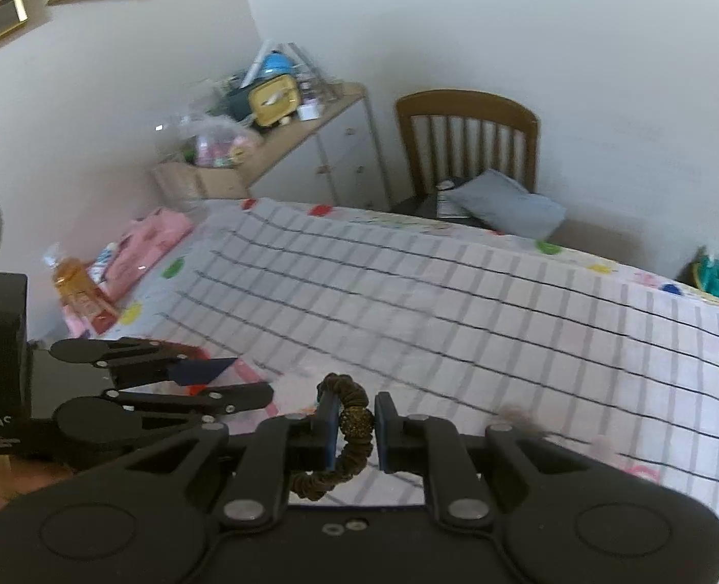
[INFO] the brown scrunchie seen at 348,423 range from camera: 0.12m
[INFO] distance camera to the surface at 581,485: 0.06m
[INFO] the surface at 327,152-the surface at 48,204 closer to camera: the surface at 48,204
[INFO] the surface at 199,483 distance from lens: 0.06m
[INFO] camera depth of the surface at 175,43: 0.84m
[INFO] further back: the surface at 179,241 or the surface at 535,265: the surface at 179,241
